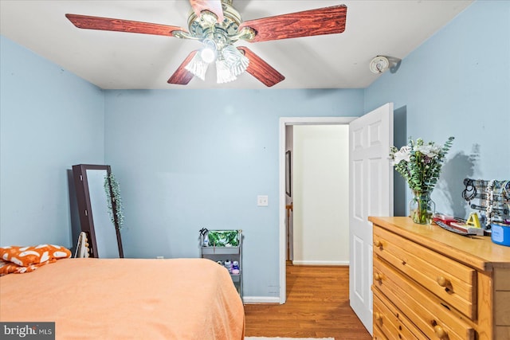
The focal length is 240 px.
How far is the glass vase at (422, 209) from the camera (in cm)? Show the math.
Endpoints: (423, 190), (423, 224)
Real size: about 19.0 cm
Size in pixels = 224 - 190 = 34 px
Depth = focal length * real size / size in pixels = 240 * 19.0 / 34 = 134.1 cm
